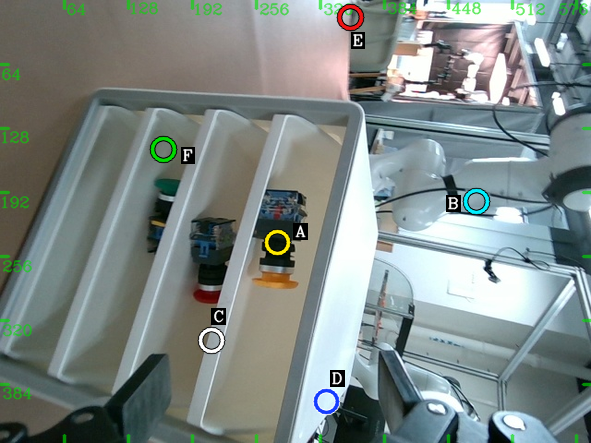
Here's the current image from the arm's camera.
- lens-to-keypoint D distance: 33.0 cm
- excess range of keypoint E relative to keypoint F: 95.1 cm
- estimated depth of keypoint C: 25.8 cm
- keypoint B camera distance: 78.2 cm
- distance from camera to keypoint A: 29.0 cm
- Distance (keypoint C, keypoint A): 8.9 cm
